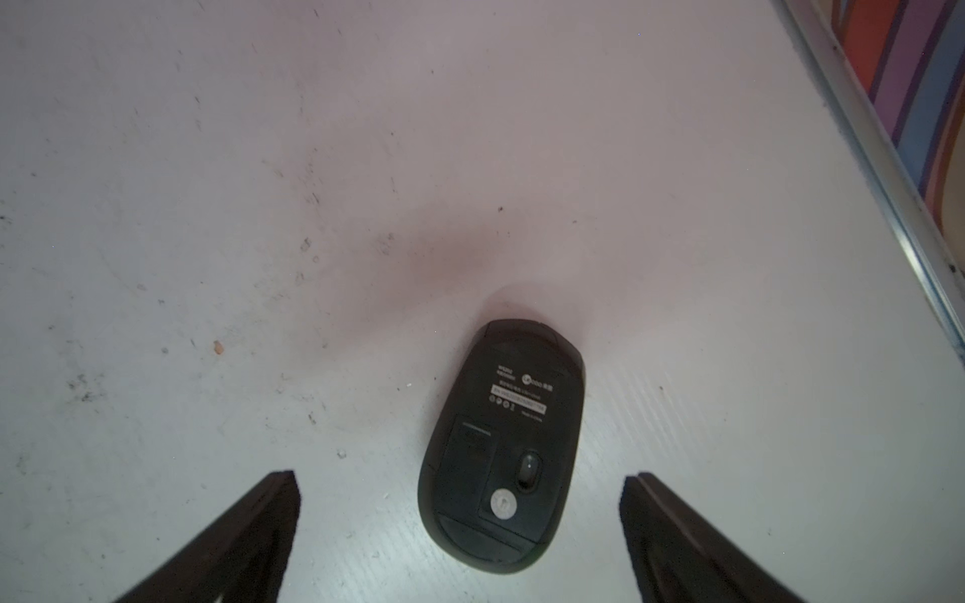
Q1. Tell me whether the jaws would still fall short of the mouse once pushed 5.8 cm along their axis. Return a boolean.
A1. False

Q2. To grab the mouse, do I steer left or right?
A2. Right

